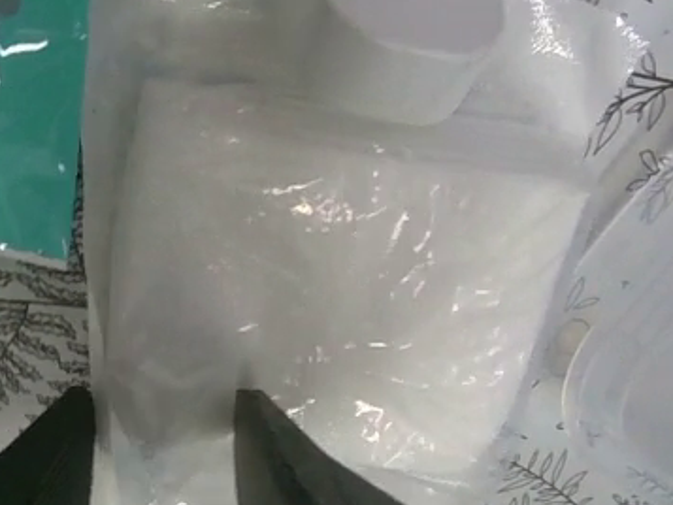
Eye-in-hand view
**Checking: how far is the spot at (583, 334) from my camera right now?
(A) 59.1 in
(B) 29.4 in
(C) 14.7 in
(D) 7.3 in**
D

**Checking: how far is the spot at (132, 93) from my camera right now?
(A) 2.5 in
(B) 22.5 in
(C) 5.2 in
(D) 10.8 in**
C

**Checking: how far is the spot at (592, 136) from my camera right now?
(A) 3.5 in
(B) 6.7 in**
B

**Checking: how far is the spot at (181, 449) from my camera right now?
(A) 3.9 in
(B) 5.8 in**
B

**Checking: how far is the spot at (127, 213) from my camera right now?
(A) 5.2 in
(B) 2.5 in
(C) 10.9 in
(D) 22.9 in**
A

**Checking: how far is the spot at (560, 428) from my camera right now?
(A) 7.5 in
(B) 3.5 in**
A

